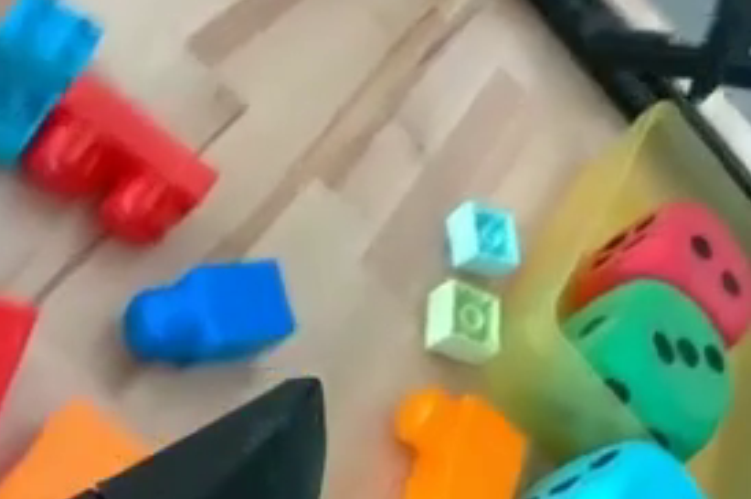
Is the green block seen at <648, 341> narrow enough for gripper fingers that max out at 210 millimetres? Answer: yes
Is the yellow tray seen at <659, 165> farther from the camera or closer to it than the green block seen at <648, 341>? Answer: farther
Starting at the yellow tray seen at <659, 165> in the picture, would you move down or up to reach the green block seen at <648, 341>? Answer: down
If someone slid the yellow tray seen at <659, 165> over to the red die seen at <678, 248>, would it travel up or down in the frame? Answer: down
